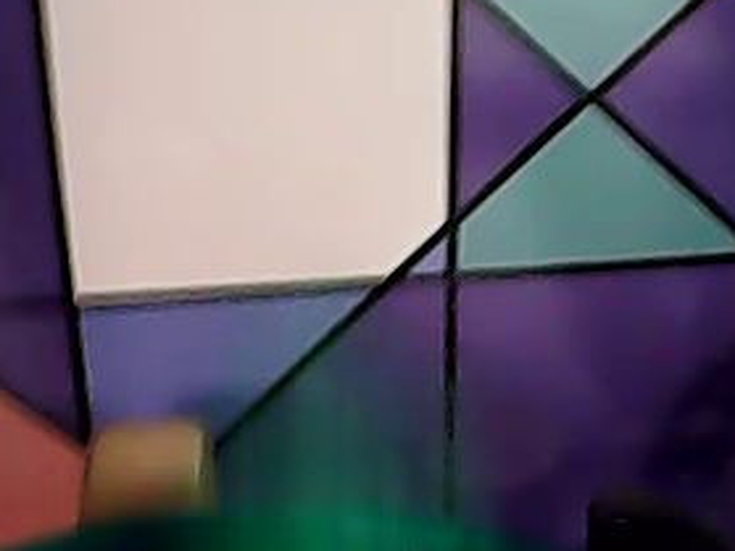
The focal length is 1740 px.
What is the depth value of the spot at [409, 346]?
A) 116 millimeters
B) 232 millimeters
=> B
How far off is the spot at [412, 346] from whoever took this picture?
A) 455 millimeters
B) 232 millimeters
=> B
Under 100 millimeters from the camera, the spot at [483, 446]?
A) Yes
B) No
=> B
